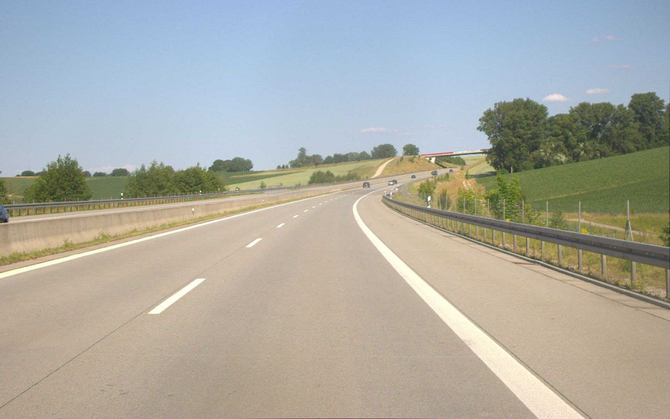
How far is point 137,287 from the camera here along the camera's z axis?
1865cm

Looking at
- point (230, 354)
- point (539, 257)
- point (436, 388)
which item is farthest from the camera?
point (539, 257)

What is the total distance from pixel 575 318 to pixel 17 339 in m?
6.64

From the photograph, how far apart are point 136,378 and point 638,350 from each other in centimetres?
502

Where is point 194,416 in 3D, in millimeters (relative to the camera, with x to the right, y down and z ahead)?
(-939, 1427, 8145)

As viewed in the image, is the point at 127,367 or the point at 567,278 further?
the point at 567,278

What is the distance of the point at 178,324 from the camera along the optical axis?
13615 millimetres

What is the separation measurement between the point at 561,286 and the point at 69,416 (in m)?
12.6

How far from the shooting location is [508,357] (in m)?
11.1

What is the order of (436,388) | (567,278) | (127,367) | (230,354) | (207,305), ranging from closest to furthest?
(436,388) → (127,367) → (230,354) → (207,305) → (567,278)

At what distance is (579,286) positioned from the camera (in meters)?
19.5

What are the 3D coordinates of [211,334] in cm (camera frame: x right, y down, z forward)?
(-128, 137, 1273)

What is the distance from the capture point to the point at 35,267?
74.9 feet

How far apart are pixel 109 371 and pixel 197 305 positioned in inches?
225

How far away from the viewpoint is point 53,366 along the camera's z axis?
1032 cm

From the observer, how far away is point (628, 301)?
1720cm

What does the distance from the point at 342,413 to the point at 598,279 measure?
13.7 metres

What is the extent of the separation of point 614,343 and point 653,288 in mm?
6816

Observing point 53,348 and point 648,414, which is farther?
point 53,348

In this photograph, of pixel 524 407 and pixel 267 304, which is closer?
pixel 524 407

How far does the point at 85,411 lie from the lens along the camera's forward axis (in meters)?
8.26

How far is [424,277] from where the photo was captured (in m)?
21.2

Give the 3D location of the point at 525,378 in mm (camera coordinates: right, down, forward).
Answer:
(1599, 1426, 9899)
